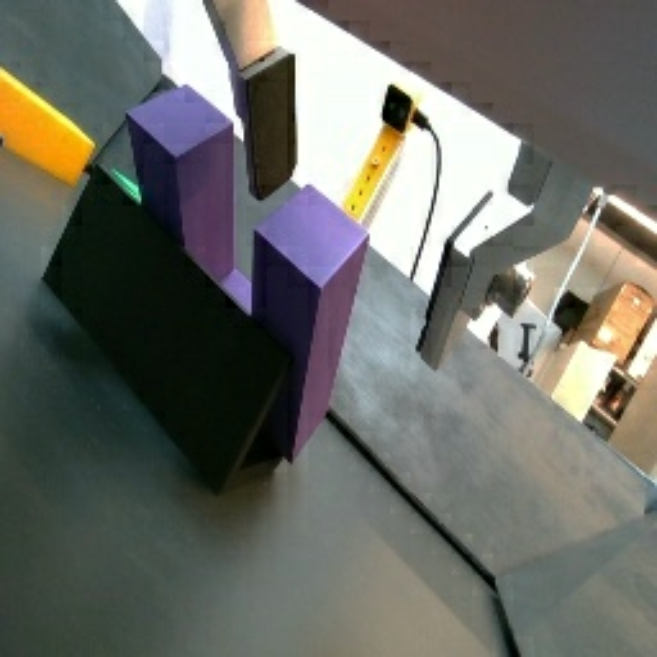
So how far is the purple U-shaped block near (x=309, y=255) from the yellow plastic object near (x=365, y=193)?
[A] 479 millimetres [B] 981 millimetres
A

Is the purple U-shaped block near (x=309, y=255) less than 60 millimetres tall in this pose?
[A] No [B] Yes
A

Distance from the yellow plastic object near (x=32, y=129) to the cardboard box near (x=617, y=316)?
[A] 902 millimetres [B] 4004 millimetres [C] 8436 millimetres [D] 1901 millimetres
B

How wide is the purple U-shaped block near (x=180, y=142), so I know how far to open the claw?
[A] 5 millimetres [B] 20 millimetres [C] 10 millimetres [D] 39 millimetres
D

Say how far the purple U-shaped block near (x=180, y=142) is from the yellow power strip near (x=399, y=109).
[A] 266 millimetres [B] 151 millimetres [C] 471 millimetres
C

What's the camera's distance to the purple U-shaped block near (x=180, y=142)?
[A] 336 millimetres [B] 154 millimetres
B

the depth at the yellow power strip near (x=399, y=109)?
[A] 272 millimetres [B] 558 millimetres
B

